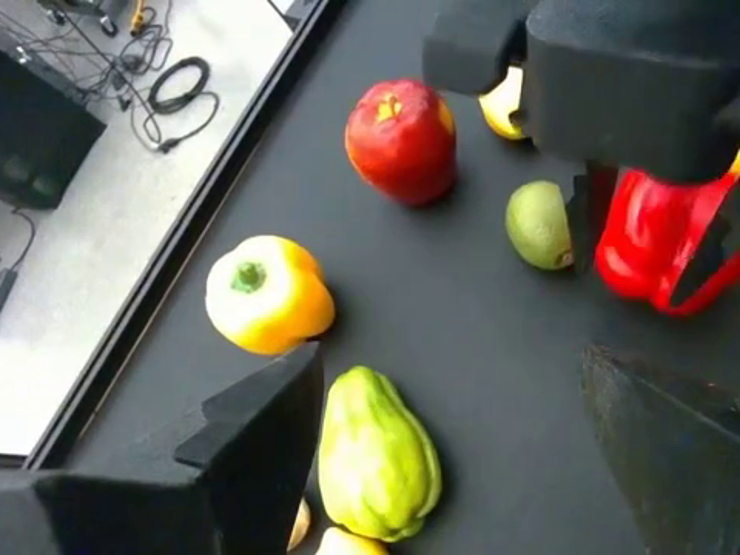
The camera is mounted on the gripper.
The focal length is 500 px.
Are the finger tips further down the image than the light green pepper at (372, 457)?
Nope.
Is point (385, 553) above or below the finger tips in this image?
Below.
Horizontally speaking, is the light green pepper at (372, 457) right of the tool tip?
nope
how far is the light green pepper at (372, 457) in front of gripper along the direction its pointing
12.9 cm.
